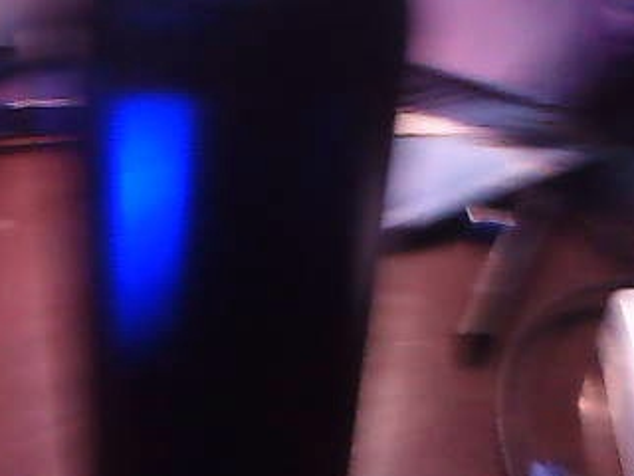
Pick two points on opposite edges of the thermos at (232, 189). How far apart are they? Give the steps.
True span: about 5.1 cm
Endpoints: (85, 188), (384, 192)
Span in the image = sqrt((384 - 85)^2 + (192 - 188)^2) = 299 px
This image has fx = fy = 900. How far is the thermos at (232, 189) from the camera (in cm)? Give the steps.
Distance from the camera = focal length * true span / span in the image = 900 * 5.1 / 299 = 15.4 cm
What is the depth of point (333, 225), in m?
0.150
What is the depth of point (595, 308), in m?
0.335
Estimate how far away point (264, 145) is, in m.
0.138
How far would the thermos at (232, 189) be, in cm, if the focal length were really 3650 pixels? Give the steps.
Distance from the camera = focal length * true span / span in the image = 3650 * 5.1 / 299 = 62.3 cm
